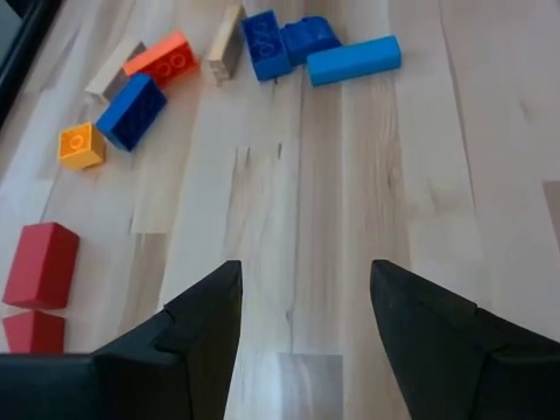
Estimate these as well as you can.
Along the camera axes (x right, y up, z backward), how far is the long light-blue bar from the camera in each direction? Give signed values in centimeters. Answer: [7.0, 12.7, -31.4]
